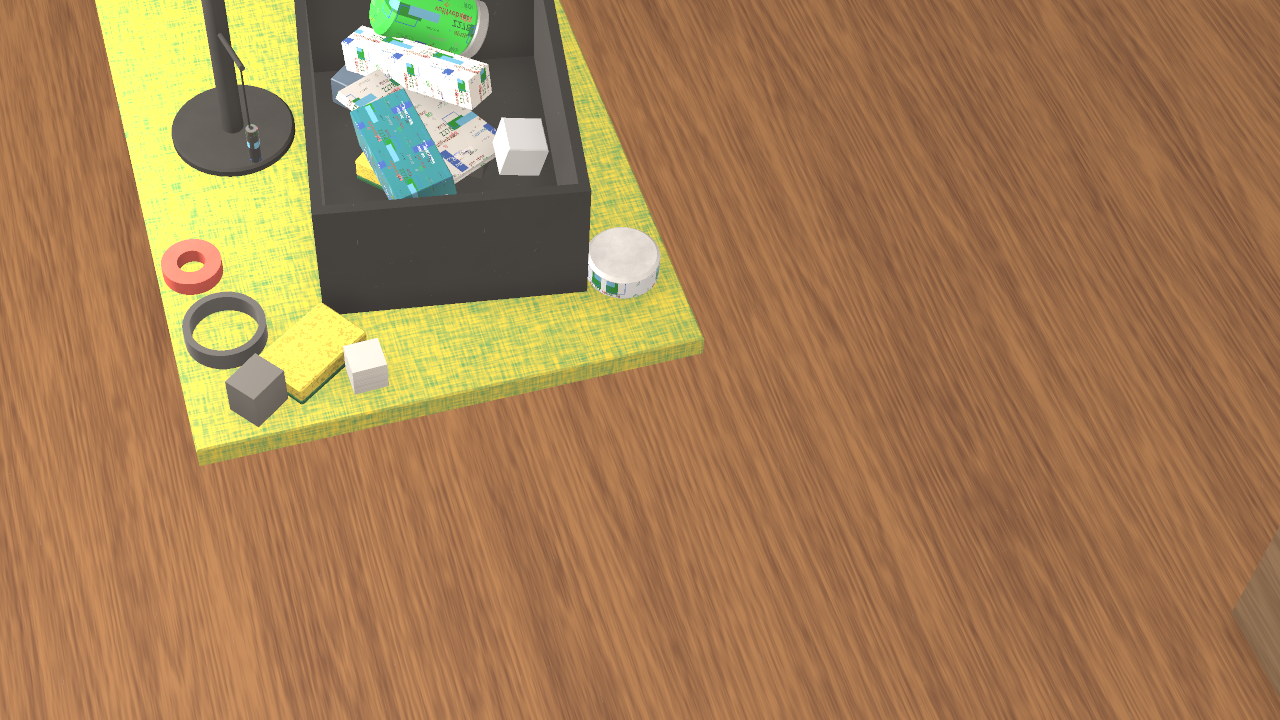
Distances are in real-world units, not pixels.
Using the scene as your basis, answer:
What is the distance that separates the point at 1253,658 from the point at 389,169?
169.8cm

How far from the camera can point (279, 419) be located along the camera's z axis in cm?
215.7

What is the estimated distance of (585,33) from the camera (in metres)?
3.916

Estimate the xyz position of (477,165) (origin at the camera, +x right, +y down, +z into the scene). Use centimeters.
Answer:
(-18.6, -22.3, 228.4)

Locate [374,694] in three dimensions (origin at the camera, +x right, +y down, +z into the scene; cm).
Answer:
(-40.1, 50.6, 301.2)

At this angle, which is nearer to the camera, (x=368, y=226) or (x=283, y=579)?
(x=368, y=226)

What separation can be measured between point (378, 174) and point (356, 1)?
11.46 inches

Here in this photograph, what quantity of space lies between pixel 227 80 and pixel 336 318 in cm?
33.4

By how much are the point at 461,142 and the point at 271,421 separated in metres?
0.395

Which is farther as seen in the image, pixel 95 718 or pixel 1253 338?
pixel 1253 338

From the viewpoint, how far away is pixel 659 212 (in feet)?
11.933

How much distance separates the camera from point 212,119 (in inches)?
94.72

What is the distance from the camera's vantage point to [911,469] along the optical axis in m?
3.314

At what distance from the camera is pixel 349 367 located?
2.165 meters

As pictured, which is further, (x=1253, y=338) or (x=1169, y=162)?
(x=1169, y=162)

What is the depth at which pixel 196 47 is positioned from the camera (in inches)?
98.41

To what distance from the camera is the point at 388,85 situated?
7.582 ft

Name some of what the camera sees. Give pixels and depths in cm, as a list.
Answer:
- battery (253,143): 228.4 cm
- jar (433,23): 232.3 cm
